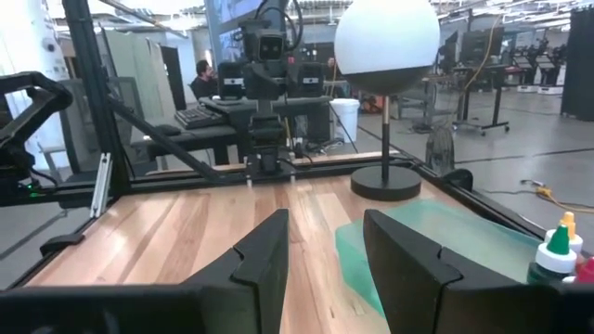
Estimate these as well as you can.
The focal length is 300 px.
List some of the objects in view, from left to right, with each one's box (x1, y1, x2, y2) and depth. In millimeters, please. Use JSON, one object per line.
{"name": "black office chair", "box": [59, 78, 158, 209], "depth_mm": 1861}
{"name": "black desk", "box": [131, 117, 239, 165], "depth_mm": 1096}
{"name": "black computer mouse", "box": [155, 124, 181, 136], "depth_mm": 1036}
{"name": "black keyboard", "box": [175, 108, 226, 130], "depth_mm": 1181}
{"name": "white bucket", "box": [329, 98, 360, 143], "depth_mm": 4205}
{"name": "white globe table lamp", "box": [334, 0, 440, 200], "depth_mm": 525}
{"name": "translucent green plastic sheet", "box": [335, 199, 541, 315], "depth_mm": 390}
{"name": "black desk", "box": [453, 65, 510, 136], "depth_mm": 4382}

